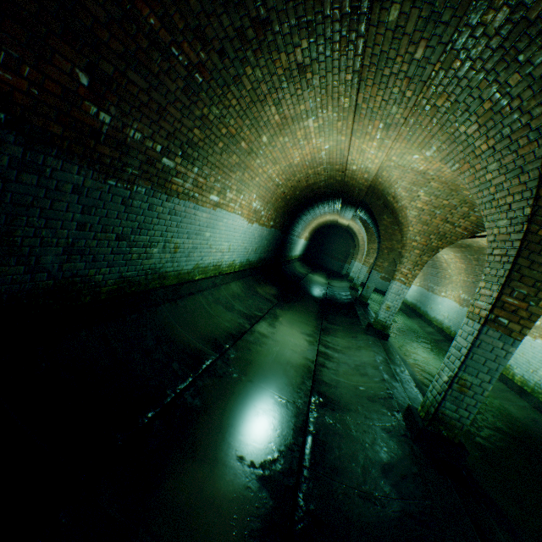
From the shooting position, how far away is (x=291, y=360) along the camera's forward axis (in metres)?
5.71

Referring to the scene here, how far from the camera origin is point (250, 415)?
12.0ft

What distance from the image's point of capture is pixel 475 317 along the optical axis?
11.9 feet

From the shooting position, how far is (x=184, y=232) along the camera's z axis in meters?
4.77

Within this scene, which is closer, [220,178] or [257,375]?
[257,375]

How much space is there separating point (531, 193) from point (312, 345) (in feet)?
17.1

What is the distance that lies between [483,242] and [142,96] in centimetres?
1148

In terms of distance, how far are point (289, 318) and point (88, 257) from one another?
6209mm

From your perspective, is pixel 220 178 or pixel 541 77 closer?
pixel 541 77

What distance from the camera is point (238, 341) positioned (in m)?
5.57

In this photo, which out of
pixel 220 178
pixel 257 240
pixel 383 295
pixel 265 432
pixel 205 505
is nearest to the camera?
pixel 205 505

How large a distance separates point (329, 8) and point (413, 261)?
22.4ft

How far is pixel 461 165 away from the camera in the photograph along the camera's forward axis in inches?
164

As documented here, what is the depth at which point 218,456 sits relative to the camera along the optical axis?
113 inches

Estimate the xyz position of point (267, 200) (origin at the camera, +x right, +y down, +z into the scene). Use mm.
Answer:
(-115, -2132, 8172)

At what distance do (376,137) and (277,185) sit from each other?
10.8ft

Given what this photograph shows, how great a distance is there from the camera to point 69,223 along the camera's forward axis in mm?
2713

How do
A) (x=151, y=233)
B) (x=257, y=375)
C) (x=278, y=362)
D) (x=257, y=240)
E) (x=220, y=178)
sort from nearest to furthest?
1. (x=151, y=233)
2. (x=257, y=375)
3. (x=220, y=178)
4. (x=278, y=362)
5. (x=257, y=240)

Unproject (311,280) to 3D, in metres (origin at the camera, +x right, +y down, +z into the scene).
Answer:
(2.74, 0.66, 18.47)

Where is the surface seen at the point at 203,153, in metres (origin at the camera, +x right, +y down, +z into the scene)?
(-1.04, -1.81, 4.19)

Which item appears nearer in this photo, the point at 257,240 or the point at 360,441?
the point at 360,441

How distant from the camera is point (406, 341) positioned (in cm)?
1179

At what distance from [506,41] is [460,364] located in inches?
137
